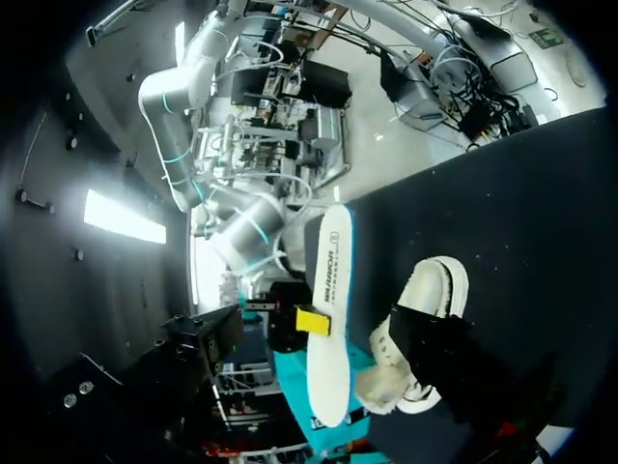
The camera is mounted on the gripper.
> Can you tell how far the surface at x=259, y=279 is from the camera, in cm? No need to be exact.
35 centimetres.
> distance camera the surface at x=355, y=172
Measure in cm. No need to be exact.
175 centimetres from the camera.
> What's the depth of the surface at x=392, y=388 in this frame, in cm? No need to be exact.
Estimated at 20 centimetres.
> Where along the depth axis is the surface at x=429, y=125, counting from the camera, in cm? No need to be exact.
82 centimetres from the camera.
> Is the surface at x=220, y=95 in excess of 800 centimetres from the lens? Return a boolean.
False
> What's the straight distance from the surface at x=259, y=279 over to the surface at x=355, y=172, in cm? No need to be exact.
161 centimetres
